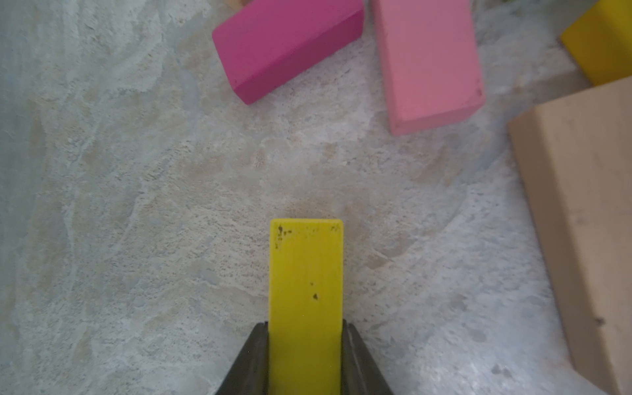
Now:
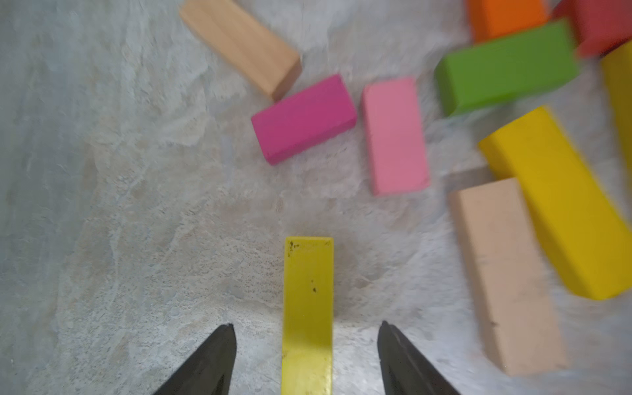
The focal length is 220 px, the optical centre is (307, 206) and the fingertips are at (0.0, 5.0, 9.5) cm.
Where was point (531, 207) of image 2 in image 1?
out of view
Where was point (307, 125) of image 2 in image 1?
[291, 30]
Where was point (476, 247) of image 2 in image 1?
[565, 196]
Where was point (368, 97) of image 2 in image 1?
out of view
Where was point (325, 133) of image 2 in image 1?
[315, 42]
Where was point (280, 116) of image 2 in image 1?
[250, 24]
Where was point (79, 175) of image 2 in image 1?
[27, 142]
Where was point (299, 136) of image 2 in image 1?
[279, 49]
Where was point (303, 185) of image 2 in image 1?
[291, 128]
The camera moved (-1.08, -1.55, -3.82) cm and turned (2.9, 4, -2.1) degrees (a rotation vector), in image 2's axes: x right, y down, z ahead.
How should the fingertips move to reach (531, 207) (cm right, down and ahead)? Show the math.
Match in image 1: out of view, so can't triangulate
Depth by eye: about 11.3 cm
Right of the camera = (x - centre x) * depth / focal length = (531 - 307) * 11.3 / 220 = 11.5 cm
Down from the camera = (y - centre y) * depth / focal length = (207 - 206) * 11.3 / 220 = 0.1 cm
From the fingertips = (right, down, depth) - fingertips = (11.5, 0.1, 11.3) - (0.0, 5.0, 9.5) = (11.5, -4.9, 1.8) cm
If I closed now, would that point be between the fingertips? no
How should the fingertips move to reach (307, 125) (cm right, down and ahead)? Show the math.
Match in image 1: (291, 30)
Lens distortion: small
Corrected for the turn = (291, 30) rotated by (-2.9, -4, 2.1) degrees = (282, 46)
Disparity in y = 46 - 125 = -79 px
Pixels from centre = 46 - 206 = -160 px
Depth = (focal length * move down - pixels from centre * move ahead) / disparity = (220 * (-1.55) - (-160) * (-3.82)) / (-79) = (-341 - 611.2) / (-79) = -952.2 / (-79) = 12.1 cm
Right of the camera: about 0.0 cm
Down from the camera: about -4.2 cm
From the fingertips = (right, down, depth) - fingertips = (0.0, -4.2, 12.1) - (0.0, 5.0, 9.5) = (0.0, -9.2, 2.6) cm
If I closed now, would that point be between the fingertips? no
